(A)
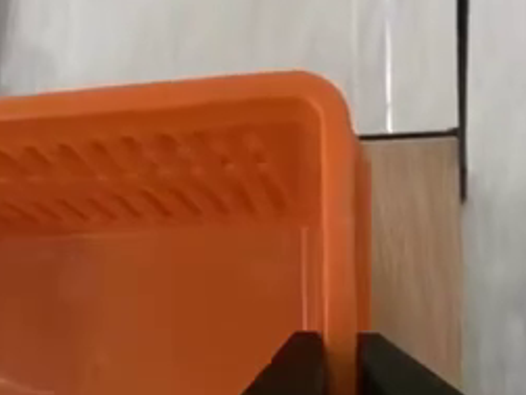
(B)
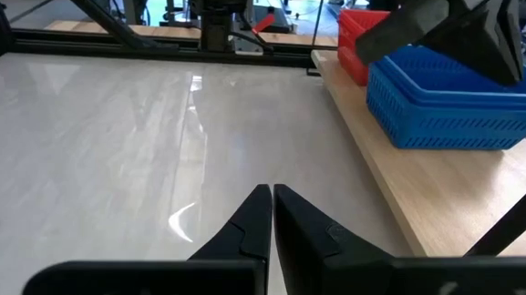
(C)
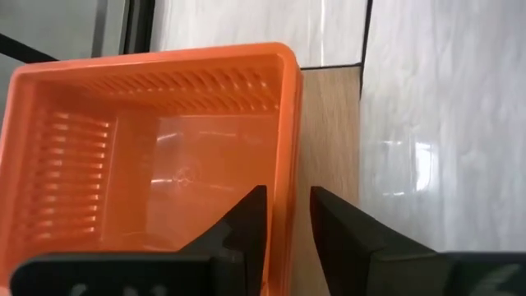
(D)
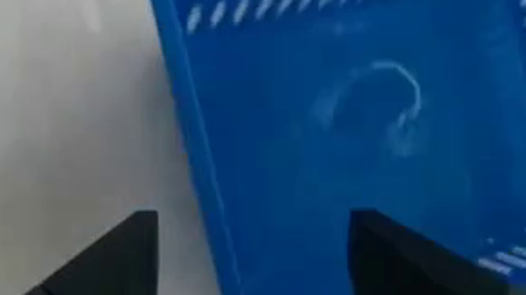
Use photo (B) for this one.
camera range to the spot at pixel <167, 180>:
30 cm
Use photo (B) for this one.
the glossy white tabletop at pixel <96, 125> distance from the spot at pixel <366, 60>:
31 cm
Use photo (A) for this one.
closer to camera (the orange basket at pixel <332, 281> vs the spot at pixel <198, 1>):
the orange basket at pixel <332, 281>
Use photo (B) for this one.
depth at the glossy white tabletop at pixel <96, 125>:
35 cm
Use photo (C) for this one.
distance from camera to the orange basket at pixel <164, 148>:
18 cm
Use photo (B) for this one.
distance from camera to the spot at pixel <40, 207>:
25 cm
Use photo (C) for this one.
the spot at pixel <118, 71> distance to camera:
12 cm
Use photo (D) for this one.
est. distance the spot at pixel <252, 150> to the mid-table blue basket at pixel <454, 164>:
7 cm
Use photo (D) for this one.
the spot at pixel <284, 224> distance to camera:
18 cm
